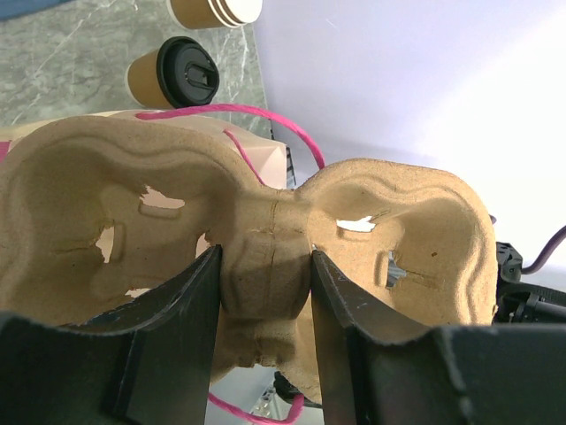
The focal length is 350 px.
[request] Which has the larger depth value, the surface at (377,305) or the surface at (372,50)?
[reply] The surface at (372,50).
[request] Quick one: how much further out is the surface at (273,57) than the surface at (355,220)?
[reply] 21.3 inches.
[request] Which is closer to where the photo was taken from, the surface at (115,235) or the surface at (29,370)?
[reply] The surface at (29,370).
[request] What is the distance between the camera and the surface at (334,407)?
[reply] 2.8 inches.
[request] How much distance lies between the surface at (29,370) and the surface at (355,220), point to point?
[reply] 6.0 inches.
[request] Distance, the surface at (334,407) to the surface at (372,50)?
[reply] 25.8 inches.
